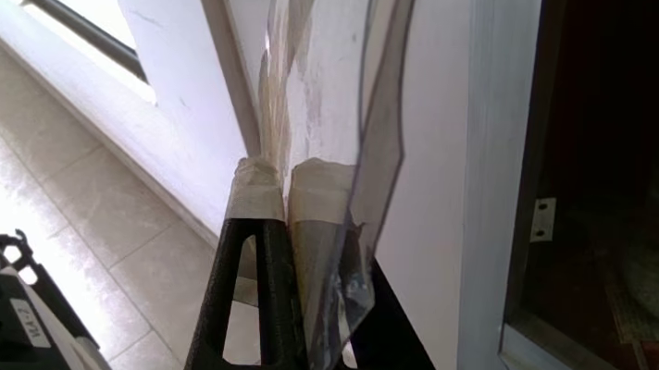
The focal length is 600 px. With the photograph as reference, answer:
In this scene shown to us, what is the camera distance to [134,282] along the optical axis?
1813mm

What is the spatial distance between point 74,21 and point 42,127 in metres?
0.843

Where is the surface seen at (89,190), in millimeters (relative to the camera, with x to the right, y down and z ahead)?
(-903, 18, 2181)

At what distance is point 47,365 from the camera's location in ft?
0.856

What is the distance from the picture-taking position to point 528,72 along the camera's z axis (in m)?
0.288

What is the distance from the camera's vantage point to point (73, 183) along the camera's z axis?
2.232 meters

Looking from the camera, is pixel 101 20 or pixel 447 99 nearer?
pixel 447 99

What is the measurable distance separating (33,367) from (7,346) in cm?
2.0

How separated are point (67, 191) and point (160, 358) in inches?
36.62

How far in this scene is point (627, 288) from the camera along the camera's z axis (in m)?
0.432

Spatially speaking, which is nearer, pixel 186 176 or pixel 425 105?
pixel 425 105

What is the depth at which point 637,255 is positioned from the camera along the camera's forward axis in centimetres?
41.4

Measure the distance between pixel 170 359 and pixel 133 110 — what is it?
713 mm

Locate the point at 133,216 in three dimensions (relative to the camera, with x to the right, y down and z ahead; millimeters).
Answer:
(-679, 110, 2034)

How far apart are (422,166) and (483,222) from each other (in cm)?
41.6

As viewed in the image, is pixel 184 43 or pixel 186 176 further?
pixel 186 176

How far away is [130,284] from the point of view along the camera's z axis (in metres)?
1.818

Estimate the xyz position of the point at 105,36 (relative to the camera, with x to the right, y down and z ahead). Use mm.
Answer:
(-677, -454, 1774)

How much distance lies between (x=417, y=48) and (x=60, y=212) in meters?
1.842

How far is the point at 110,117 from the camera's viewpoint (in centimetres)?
200.0

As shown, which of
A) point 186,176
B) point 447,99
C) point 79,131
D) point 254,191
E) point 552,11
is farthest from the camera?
point 79,131

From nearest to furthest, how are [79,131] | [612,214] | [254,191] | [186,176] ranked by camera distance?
[254,191]
[612,214]
[186,176]
[79,131]

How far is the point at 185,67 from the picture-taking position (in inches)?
45.75
